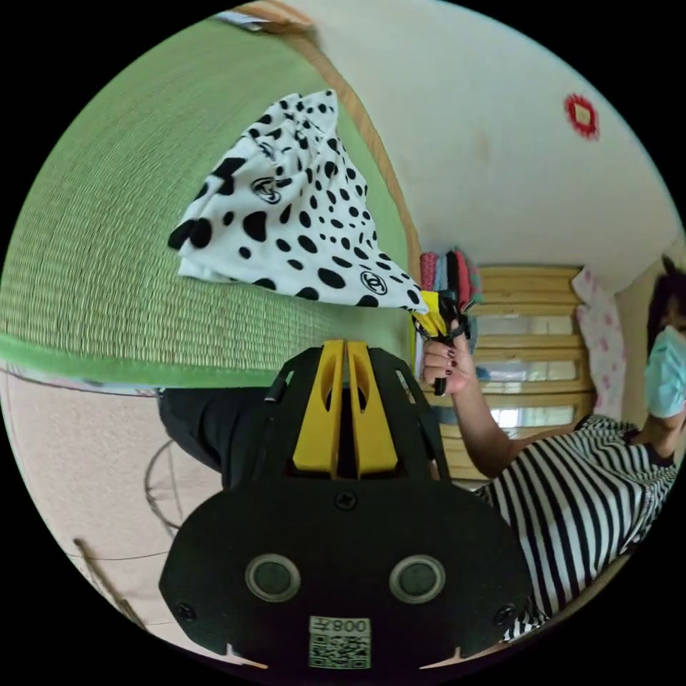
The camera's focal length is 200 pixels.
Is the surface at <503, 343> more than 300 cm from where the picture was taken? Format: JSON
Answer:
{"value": false}
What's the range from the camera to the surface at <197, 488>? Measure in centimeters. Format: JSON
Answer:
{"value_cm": 47.4}
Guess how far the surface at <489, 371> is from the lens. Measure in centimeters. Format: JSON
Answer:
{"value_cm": 148.6}
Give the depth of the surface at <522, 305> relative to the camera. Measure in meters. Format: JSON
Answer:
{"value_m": 1.375}
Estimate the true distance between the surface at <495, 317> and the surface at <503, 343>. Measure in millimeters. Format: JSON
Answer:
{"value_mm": 241}
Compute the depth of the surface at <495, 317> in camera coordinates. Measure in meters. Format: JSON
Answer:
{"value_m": 1.503}
